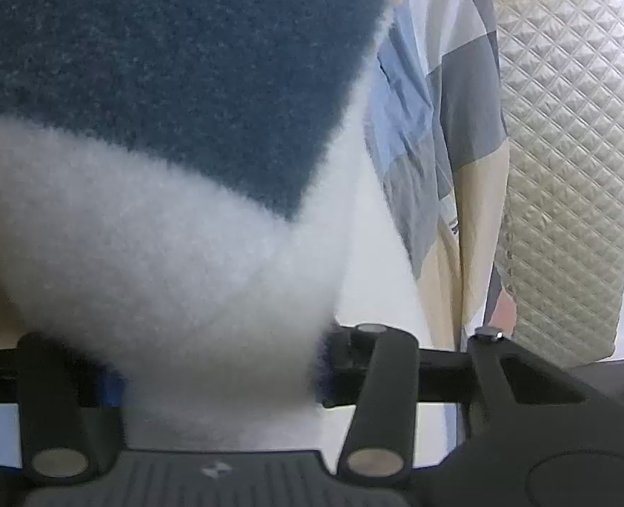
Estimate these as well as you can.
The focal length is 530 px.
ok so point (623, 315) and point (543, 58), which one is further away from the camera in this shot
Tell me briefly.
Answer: Point (623, 315).
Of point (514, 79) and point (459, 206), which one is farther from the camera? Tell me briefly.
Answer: Point (514, 79), I'd say.
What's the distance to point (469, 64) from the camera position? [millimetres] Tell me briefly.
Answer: 770 millimetres, roughly.
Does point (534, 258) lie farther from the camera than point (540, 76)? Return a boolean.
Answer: true
